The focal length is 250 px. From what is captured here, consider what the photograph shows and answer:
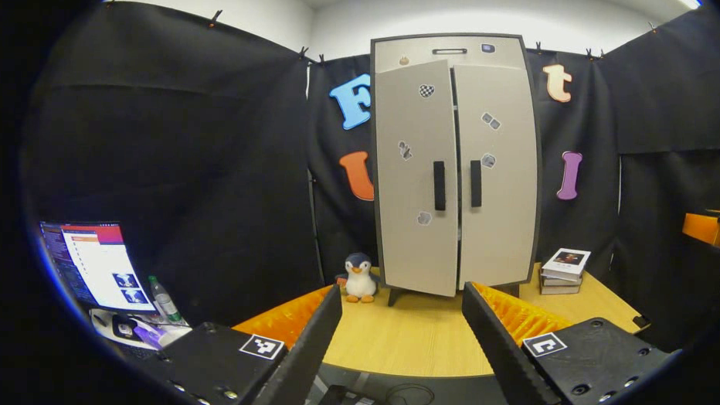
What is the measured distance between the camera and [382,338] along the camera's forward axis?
703mm

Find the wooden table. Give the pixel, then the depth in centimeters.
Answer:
[410,342], 65.9 centimeters

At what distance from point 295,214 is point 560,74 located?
174.2cm

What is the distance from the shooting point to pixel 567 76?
827 millimetres

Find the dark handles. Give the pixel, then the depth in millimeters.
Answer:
(439, 185), 631 millimeters

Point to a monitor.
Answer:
(90,261)

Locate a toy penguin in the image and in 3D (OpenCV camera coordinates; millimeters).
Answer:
(360, 277), at (-9, 352, 988)

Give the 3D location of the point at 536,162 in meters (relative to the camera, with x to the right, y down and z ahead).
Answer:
(0.518, -0.125, 0.586)

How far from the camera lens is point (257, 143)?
1062mm

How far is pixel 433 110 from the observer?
60.8cm

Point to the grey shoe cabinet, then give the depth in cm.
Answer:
(456, 161), 61.3 cm

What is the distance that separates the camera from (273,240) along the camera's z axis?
3.908 feet

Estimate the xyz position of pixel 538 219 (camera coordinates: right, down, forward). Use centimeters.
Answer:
(54.8, 7.5, 62.6)

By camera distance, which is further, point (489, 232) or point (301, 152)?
point (301, 152)

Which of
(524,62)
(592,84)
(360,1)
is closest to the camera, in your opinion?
(524,62)

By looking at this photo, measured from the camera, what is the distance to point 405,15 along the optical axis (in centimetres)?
129.8

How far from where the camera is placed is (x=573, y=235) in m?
0.978

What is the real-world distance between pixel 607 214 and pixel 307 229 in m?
1.764

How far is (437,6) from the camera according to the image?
3.962ft

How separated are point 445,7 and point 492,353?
209.1cm

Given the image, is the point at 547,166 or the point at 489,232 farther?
the point at 547,166

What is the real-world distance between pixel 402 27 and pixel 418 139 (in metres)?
1.388
